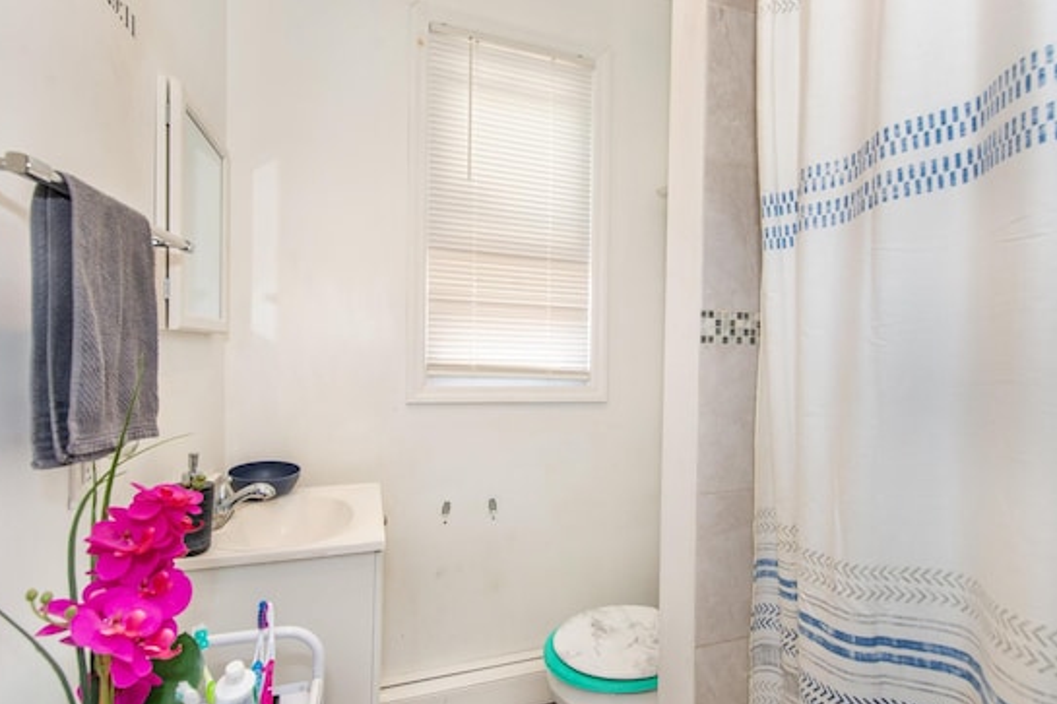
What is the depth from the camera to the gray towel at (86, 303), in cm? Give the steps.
Edges: (68, 174), (70, 465)
Real span across the line of sight ≈ 34.4 cm
Span in pixels = √((70 - 68)² + (465 - 174)²) = 291 px
Focal length ≈ 490 px
Depth = focal length × real span / span in pixels = 490 × 34.4 / 291 = 57.9 cm
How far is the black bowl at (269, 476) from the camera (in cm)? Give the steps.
Edges: (227, 472), (298, 480)
Real span across the line of sight ≈ 22.0 cm
Span in pixels = √((298 - 227)² + (480 - 472)²) = 71 px
Depth = focal length × real span / span in pixels = 490 × 22.0 / 71 = 151.8 cm
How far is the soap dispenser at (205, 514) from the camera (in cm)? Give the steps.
Edges: (195, 452), (201, 554)
Real span across the line of sight ≈ 23.2 cm
Span in pixels = √((201 - 195)² + (554 - 452)²) = 102 px
Depth = focal length × real span / span in pixels = 490 × 23.2 / 102 = 111.5 cm
